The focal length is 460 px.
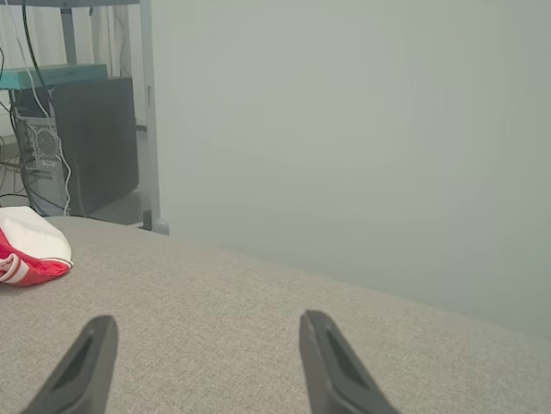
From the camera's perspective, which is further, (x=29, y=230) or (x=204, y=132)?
(x=204, y=132)

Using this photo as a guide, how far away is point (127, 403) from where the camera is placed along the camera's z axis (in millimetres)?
258

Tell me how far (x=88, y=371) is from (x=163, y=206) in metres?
0.91

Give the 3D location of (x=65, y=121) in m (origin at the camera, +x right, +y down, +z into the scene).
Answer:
(-0.728, -0.301, 1.564)

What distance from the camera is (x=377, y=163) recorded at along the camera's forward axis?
737 millimetres

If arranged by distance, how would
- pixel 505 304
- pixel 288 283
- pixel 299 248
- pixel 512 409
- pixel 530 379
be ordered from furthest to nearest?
1. pixel 299 248
2. pixel 505 304
3. pixel 288 283
4. pixel 530 379
5. pixel 512 409

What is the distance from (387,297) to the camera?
436 mm

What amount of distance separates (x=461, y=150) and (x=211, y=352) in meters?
0.50

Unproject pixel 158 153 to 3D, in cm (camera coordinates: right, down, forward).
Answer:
(-24.1, -10.9, 94.0)

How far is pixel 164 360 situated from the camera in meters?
0.30

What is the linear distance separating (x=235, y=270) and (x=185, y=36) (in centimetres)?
52.8

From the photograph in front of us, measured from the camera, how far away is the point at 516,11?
619mm

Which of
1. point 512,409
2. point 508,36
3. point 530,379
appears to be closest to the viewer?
point 512,409

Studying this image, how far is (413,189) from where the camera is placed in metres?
0.72

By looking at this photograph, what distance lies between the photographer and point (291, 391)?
0.28 m

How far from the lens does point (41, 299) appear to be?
36.9 cm

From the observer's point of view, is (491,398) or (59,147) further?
(59,147)

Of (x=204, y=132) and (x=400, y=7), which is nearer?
(x=400, y=7)

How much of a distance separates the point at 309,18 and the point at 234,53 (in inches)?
5.38

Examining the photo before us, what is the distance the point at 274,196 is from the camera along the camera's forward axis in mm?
835

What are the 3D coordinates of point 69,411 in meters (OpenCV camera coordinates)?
(-0.036, 0.035, 0.071)

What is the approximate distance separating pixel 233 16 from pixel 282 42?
0.10 metres

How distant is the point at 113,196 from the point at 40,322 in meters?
1.66
